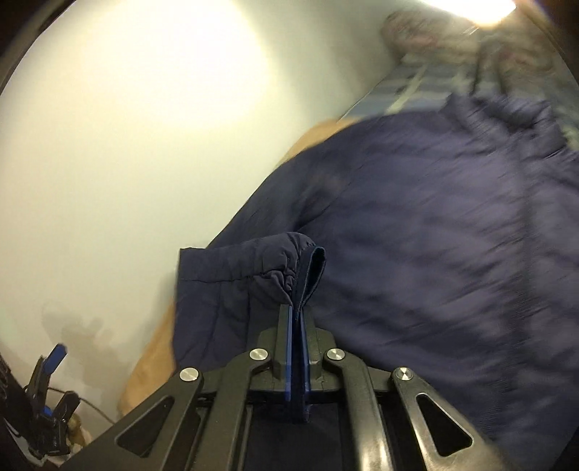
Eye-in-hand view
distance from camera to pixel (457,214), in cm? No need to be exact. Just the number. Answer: 16
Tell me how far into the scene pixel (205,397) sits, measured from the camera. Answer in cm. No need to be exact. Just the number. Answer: 6
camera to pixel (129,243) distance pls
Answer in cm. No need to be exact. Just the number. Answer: 25
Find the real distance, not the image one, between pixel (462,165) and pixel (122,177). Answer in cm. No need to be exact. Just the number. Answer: 42
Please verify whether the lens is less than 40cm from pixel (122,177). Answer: Yep.
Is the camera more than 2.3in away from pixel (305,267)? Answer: Yep.
